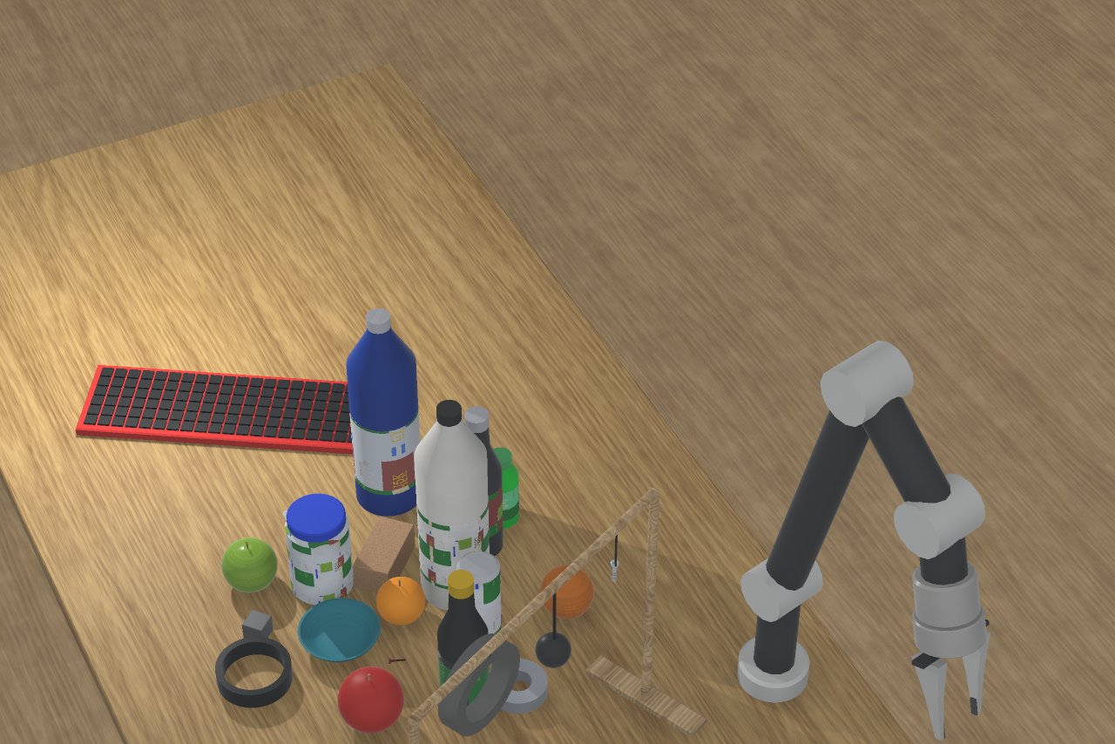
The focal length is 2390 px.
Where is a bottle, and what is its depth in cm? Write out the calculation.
Location: (383, 417)
Opposite edges: (350, 414), (418, 410)
Apparent size = √((418 - 350)² + (414 - 410)²) = 68 px
Physical size ≈ 8.6 cm
Distance = focal length × physical size / apparent size = 2390 × 8.6 / 68 = 302.3 cm
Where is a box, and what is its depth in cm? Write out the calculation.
Location: (383, 553)
Opposite edges: (365, 590), (402, 522)
Apparent size = √((402 - 365)² + (590 - 522)²) = 77 px
Physical size ≈ 10.0 cm
Distance = focal length × physical size / apparent size = 2390 × 10.0 / 77 = 310.4 cm
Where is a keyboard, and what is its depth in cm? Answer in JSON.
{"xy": [218, 409], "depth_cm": 324.7}
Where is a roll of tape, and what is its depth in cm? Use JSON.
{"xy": [489, 695], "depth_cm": 257.0}
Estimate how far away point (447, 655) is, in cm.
278.8
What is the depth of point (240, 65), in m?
5.177
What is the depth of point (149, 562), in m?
3.064
